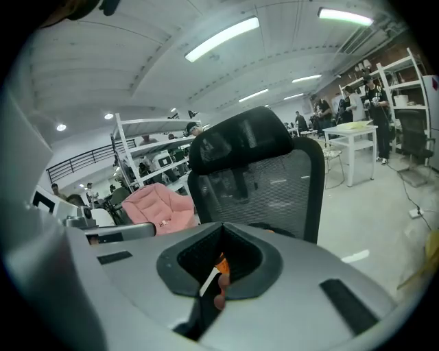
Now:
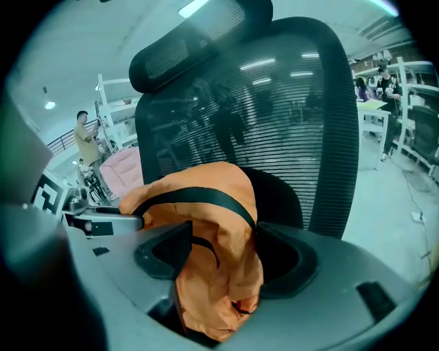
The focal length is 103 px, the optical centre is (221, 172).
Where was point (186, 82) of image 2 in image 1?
[234, 175]
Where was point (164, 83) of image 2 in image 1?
[216, 171]
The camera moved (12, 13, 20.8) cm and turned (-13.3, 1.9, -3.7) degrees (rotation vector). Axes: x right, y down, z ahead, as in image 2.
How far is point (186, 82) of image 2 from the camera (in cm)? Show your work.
In image 1: (234, 175)
Lens distortion: too large to triangulate
Estimated depth: about 18.7 cm
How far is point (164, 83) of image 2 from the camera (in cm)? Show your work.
In image 1: (216, 171)
Lens distortion: too large to triangulate
Estimated depth: about 20.2 cm
